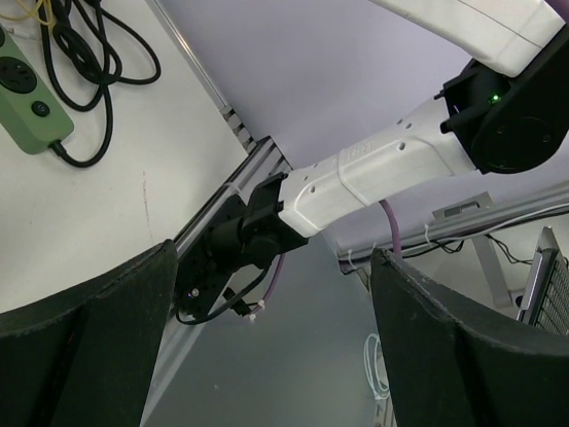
What's the spatial distance between the spot at pixel (146, 165) and the spot at pixel (90, 211)? (Unit: cm)
10.5 centimeters
Along the viewing direction, how far away is the spot at pixel (98, 39)? (Unit: cm)
49.9 centimeters
Depth reading at the spot at pixel (438, 8)? (Unit: cm)
25.6 centimeters
How far is it from the spot at pixel (98, 39) over to the spot at pixel (526, 119)? (Unit: cm)
48.5 centimeters
Which of these two is further from the camera: the spot at pixel (90, 211), the spot at pixel (298, 291)?
the spot at pixel (298, 291)
In this picture, how far from the camera is the spot at pixel (462, 78)? (Unit: cm)
33.2 centimeters
Estimate the distance that separates the spot at pixel (462, 78) and the spot at pixel (298, 291). (Unit: cm)
44.1 centimeters
